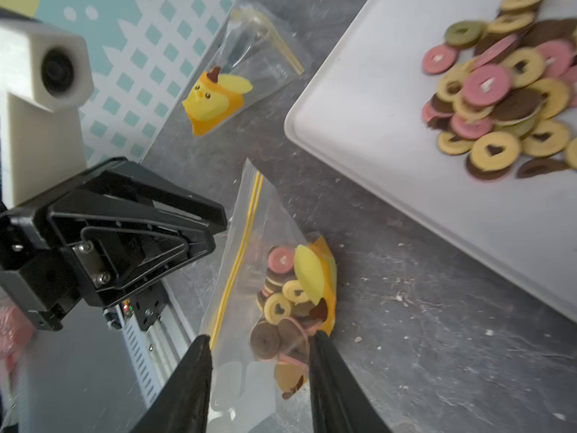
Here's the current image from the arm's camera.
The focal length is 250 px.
How much more forward travel do the fingers need to be level with the white tray near x=539, y=227?
(A) 2.4 in
(B) 8.0 in
(C) 14.5 in
(D) 4.4 in
Answer: (D)
Where does the white tray near x=539, y=227 sit, left or right, with respect to the gripper?
(A) right
(B) left
Answer: (A)
